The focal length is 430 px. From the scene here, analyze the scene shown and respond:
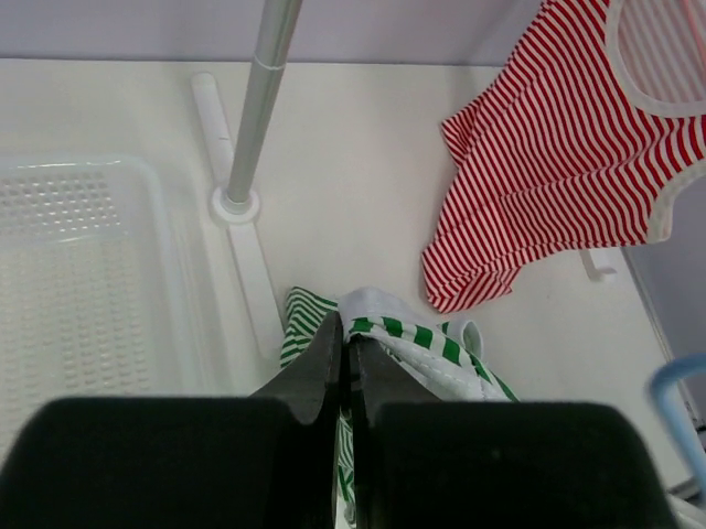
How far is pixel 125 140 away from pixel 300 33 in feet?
0.877

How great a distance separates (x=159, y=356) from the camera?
0.447 metres

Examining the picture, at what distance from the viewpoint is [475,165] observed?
0.574 meters

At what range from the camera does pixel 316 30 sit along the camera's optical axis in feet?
1.892

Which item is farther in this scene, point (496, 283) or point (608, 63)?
point (496, 283)

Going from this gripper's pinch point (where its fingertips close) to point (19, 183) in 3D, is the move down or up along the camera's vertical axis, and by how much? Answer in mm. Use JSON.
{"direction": "up", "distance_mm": 95}

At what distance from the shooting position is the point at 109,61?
21.15 inches

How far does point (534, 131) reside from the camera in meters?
0.511

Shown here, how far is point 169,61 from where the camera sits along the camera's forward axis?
0.561 meters

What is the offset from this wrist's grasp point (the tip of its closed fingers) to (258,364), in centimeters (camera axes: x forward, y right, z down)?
(32.6, -10.4, 8.7)

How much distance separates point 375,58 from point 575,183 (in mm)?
373

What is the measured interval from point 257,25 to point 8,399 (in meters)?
0.498

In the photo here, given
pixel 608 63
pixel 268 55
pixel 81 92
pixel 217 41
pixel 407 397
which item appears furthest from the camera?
pixel 217 41

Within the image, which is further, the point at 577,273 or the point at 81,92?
the point at 577,273

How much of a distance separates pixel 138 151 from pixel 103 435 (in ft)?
1.830

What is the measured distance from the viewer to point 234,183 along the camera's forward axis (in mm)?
450

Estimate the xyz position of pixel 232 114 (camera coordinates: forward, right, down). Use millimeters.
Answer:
(565, -161, -204)

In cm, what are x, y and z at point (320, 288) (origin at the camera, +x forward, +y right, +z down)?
(52.5, -4.2, 2.4)

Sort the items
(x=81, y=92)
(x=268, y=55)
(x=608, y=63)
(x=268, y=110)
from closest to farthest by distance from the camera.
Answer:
(x=268, y=55) < (x=268, y=110) < (x=608, y=63) < (x=81, y=92)

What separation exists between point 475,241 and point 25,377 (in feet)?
1.680

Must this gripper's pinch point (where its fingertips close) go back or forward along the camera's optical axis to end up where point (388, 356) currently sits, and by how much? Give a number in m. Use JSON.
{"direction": "back", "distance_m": 0.047}

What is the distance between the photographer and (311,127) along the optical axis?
59.5 cm

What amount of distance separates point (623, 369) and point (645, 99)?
0.397 m

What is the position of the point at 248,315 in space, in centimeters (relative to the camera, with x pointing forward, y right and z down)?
(48.2, -11.9, 5.3)

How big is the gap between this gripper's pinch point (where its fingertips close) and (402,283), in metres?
0.416

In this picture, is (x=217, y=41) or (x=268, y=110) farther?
(x=217, y=41)

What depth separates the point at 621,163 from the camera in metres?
0.415
